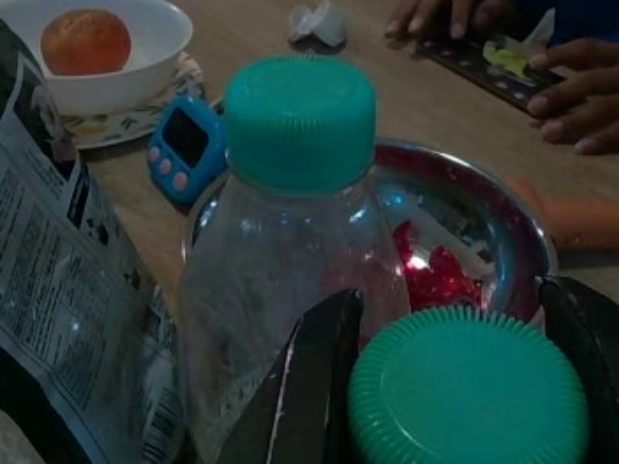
measured depth of the tall bottle located at (297, 224) = 136 mm
measured depth of pixel (455, 103) = 566 mm
measured depth of pixel (290, 283) = 143 mm
measured depth of pixel (41, 0) = 555 mm
measured depth of pixel (133, 348) = 281 mm
measured depth of pixel (600, 78) = 532 mm
